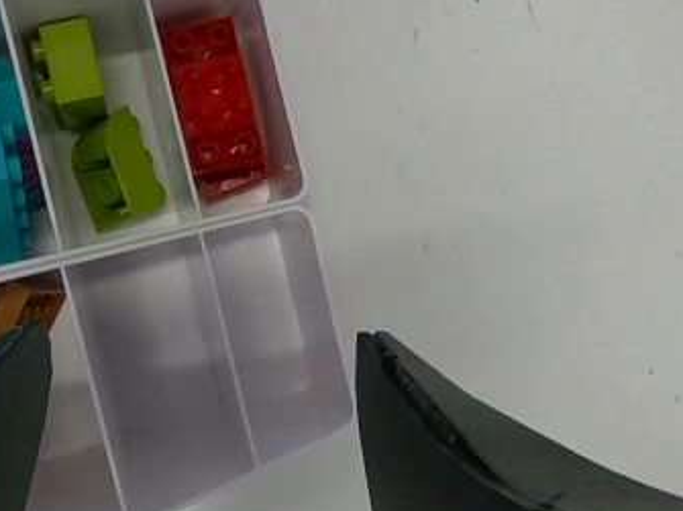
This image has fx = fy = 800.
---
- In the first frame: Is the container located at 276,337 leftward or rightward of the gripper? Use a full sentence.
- Horizontally, the container located at 276,337 is offset from the gripper to the right.
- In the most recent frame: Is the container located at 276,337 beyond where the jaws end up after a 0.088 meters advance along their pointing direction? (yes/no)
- Yes
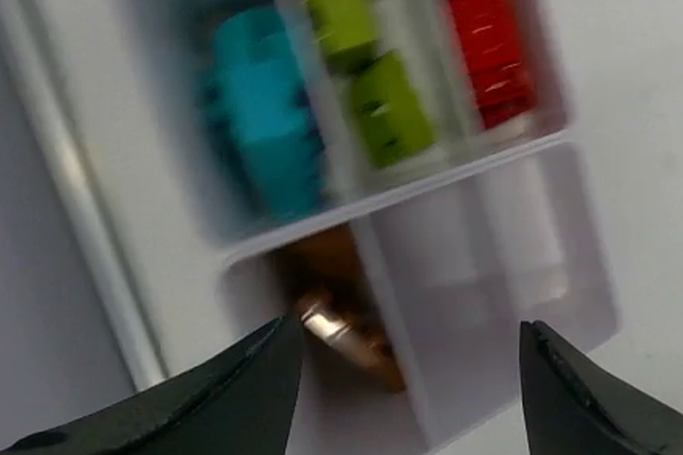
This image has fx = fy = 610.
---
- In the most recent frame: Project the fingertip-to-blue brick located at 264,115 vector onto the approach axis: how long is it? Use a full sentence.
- Looking down the gripper's axis, the fingertips are behind the blue brick located at 264,115 by 0.091 meters.
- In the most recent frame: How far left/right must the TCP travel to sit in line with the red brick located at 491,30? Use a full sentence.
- I need to move sideways to line up with the red brick located at 491,30, and the move is 0.030 meters to the right.
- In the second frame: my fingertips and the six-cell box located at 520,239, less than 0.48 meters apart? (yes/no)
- Yes
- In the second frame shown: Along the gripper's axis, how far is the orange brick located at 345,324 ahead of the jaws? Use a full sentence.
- Moving straight along its axis, the tool tip reaches the level of the orange brick located at 345,324 after 0.072 meters.
